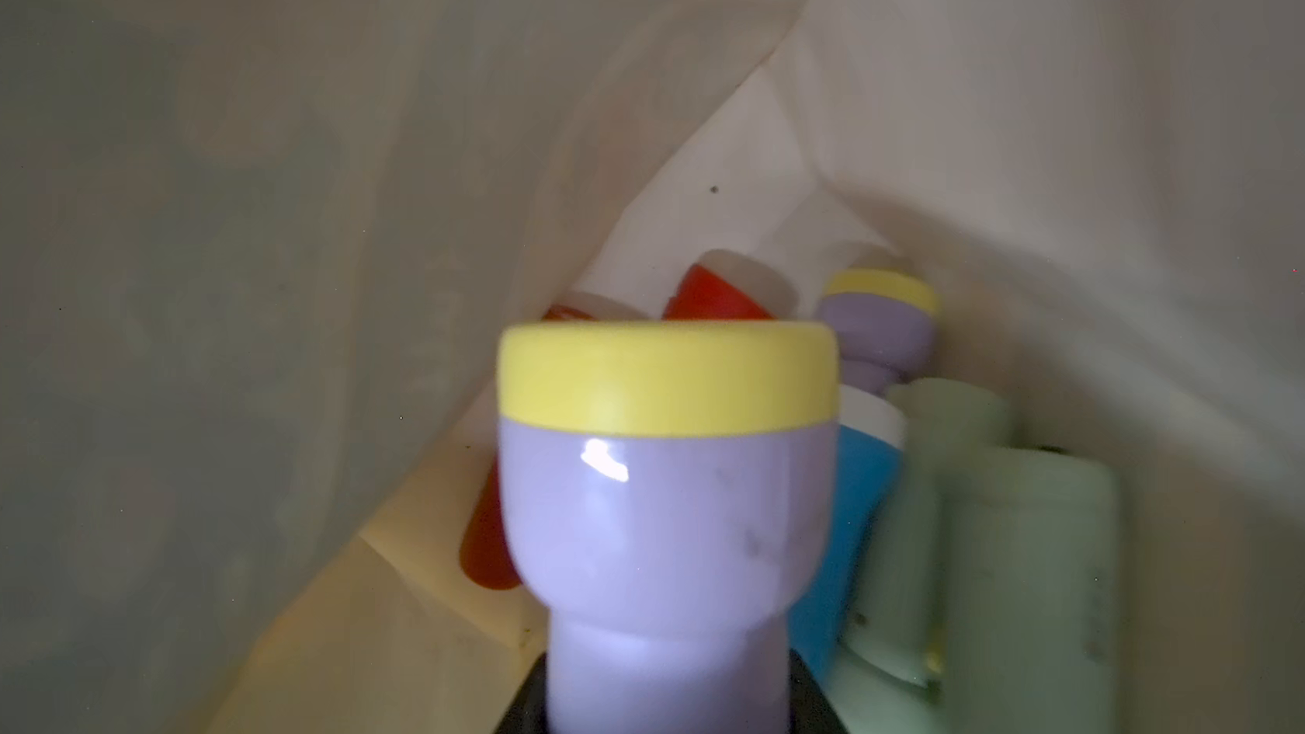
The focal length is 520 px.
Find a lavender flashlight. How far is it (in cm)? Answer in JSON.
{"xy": [664, 502], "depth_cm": 6.2}
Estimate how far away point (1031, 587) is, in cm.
12.6
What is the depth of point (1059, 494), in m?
0.128
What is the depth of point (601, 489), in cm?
6.3
